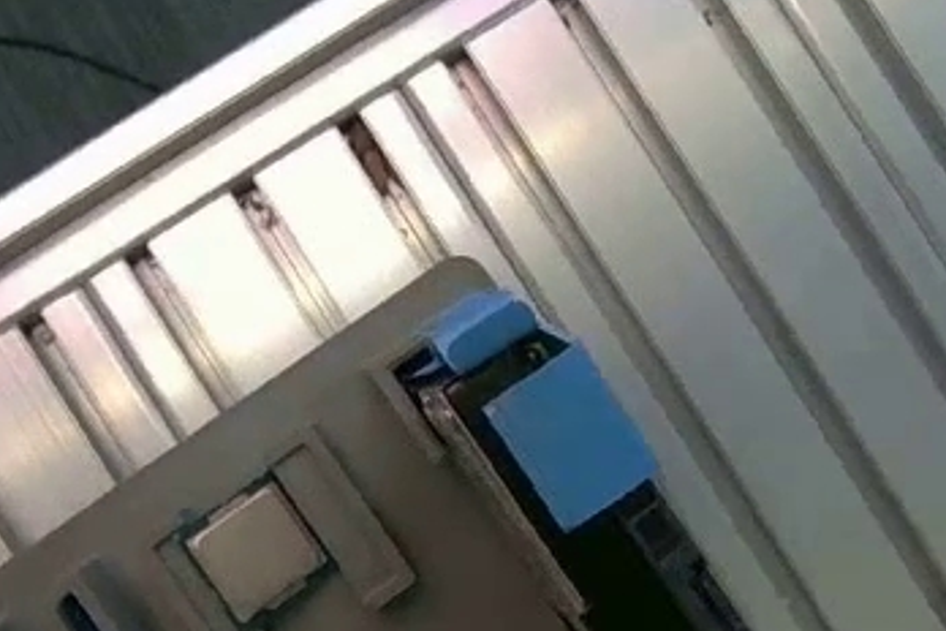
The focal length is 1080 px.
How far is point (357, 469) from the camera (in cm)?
33.2
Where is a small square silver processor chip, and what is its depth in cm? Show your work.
Location: (254, 550)
Endpoints: (224, 506), (287, 595)
Size in the image = √((287 - 224)² + (595 - 506)²) = 109 px
True size ≈ 3.3 cm
Depth = focal length × true size / size in the image = 1080 × 3.3 / 109 = 32.7 cm
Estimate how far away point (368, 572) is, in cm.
32.6
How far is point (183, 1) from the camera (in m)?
1.19
